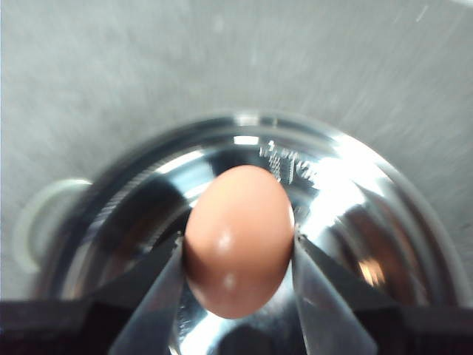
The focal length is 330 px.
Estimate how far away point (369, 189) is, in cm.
20.4
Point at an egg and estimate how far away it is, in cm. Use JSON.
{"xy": [238, 241], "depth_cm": 11.1}
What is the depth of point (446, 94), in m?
0.368
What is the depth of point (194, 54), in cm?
43.6
